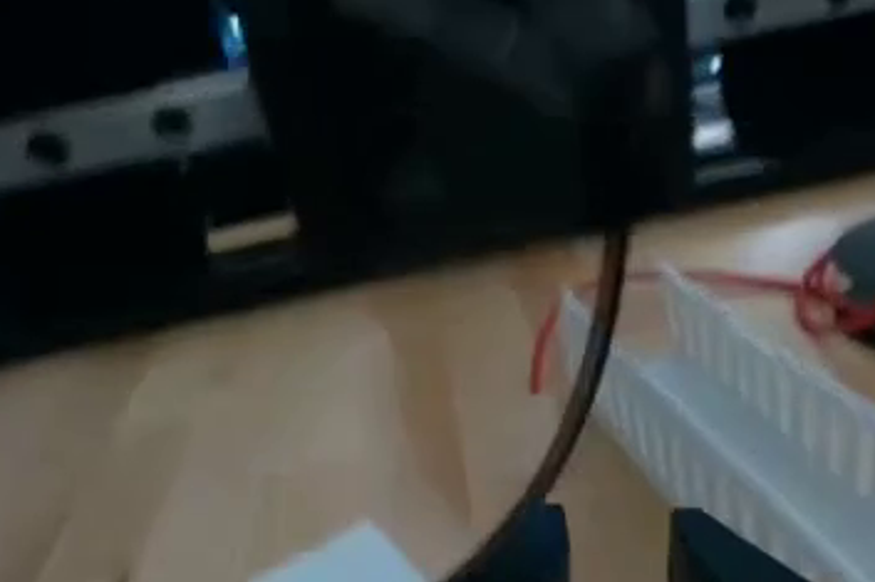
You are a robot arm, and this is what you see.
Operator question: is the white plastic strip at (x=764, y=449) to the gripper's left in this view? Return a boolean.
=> false
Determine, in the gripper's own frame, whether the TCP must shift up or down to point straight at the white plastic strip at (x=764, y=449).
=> Down.
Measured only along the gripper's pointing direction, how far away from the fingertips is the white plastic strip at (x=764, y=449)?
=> Approx. 17.9 centimeters.
